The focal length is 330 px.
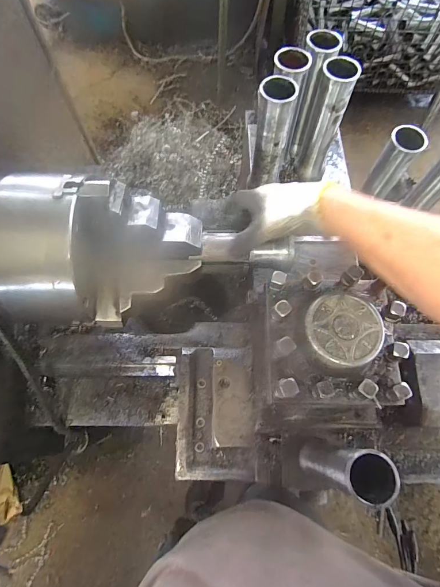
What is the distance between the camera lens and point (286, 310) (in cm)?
36.4

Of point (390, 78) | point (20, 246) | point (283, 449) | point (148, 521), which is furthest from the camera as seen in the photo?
point (390, 78)

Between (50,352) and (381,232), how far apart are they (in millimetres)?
545

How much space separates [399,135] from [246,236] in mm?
282

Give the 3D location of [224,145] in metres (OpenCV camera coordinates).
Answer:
(0.019, -0.643, 1.464)

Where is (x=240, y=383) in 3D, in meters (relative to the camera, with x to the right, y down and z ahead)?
(0.034, 0.147, 0.539)

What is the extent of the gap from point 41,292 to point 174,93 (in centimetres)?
189.4

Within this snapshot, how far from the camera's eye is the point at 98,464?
126.8 centimetres

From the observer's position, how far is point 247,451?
19.93 inches

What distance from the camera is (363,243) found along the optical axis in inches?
13.12

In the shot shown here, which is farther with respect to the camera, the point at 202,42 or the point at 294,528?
the point at 202,42

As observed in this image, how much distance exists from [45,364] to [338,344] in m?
0.48

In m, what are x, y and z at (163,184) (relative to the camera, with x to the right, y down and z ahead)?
(-0.188, -0.360, 1.118)

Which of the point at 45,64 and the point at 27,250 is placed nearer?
the point at 27,250

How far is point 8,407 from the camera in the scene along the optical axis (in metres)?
0.56

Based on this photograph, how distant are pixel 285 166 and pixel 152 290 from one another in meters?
0.35

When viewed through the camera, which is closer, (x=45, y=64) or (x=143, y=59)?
(x=45, y=64)

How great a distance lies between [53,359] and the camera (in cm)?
57.9

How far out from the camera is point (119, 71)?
2.00 meters

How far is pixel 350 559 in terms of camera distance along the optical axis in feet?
0.95

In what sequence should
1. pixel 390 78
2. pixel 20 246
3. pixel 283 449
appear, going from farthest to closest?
pixel 390 78
pixel 283 449
pixel 20 246

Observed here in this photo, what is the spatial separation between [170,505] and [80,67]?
7.555ft

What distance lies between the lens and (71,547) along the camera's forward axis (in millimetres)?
1176
